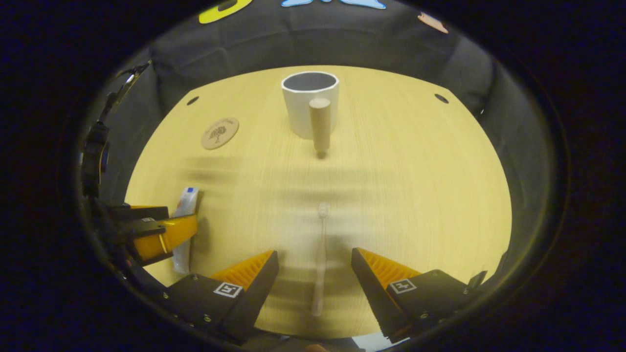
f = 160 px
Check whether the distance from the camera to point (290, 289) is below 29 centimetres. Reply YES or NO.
YES
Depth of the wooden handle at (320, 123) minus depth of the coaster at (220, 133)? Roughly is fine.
-11 centimetres
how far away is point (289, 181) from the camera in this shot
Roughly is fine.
22 centimetres
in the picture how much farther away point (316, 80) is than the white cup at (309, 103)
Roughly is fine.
5 centimetres
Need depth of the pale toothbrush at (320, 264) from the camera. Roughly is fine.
17 centimetres
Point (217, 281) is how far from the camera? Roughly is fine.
7 centimetres
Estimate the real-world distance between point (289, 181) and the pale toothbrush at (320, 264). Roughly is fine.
13 centimetres
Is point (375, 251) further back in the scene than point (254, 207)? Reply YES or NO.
NO
